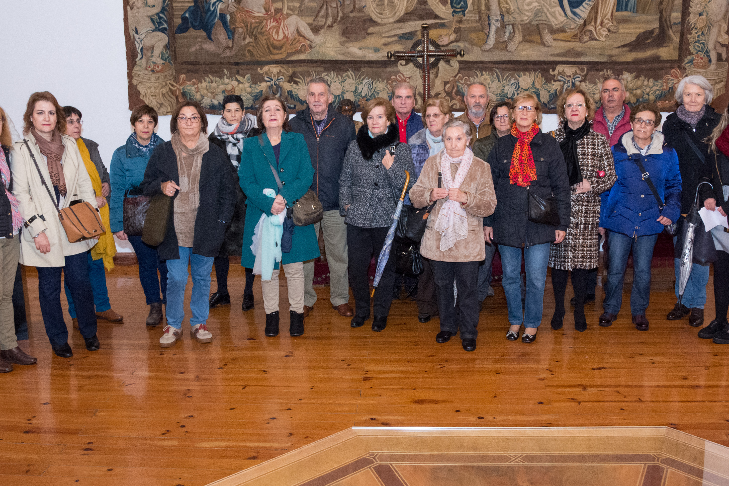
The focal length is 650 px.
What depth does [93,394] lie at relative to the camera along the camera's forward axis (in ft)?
13.1

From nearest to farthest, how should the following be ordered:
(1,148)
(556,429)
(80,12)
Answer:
(556,429)
(1,148)
(80,12)

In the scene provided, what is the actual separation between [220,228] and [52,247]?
1.07 m

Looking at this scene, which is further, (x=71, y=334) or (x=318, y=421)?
(x=71, y=334)

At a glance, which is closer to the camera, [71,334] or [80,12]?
[71,334]

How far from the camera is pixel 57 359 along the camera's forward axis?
180 inches

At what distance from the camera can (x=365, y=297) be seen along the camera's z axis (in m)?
4.98

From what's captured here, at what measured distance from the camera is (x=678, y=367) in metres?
4.10

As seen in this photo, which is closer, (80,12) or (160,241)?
(160,241)

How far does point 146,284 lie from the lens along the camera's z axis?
17.0ft

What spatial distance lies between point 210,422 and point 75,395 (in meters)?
0.98

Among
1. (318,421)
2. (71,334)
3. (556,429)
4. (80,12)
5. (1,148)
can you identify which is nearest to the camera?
(556,429)

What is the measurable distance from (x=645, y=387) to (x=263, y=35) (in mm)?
4942

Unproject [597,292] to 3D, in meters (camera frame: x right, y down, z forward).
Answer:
(2.15, 0.46, 5.85)

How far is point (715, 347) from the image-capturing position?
443 centimetres

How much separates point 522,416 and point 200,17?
5189mm

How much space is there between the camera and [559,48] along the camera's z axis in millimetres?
6487

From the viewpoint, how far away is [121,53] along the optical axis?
268 inches

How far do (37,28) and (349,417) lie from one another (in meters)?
5.60

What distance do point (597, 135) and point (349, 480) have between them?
3.50m

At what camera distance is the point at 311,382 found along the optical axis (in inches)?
160

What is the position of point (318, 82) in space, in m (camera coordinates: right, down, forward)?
(-0.35, -1.21, 4.87)

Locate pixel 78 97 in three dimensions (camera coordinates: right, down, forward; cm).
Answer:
(-301, -154, 694)
